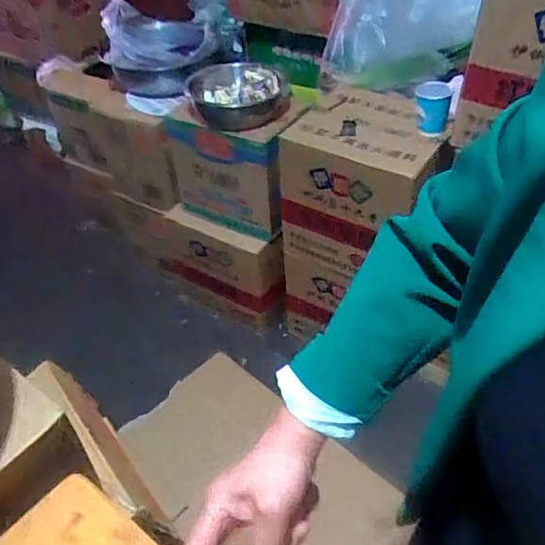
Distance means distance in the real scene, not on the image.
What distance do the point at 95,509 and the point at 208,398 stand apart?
93.1cm

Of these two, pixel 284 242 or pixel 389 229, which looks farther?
pixel 284 242

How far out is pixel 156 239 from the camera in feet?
5.44

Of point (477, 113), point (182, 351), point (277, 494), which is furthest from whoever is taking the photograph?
point (182, 351)

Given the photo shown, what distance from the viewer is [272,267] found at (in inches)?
56.78

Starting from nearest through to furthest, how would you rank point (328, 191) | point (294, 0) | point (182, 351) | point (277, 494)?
1. point (277, 494)
2. point (328, 191)
3. point (294, 0)
4. point (182, 351)

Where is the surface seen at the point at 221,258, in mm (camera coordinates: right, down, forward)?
(-140, -39, 1509)

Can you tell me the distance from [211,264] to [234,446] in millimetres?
497

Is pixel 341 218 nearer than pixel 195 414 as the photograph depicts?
Yes

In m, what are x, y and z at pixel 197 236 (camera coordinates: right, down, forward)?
(-0.206, -0.098, 1.507)

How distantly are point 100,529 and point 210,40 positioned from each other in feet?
4.54

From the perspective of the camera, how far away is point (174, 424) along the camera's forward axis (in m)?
1.35

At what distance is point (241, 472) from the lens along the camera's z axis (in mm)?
409

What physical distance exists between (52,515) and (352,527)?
3.131 feet

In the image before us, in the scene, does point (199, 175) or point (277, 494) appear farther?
point (199, 175)

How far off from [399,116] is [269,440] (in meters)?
0.92

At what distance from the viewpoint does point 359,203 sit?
1.16m

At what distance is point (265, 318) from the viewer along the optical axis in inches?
61.51

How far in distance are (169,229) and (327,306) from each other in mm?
507

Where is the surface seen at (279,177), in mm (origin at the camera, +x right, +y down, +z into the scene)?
(15, -218, 1262)

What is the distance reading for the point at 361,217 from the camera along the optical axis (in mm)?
1176

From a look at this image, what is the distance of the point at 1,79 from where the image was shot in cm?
204.1

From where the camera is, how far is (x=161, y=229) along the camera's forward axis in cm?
161.1
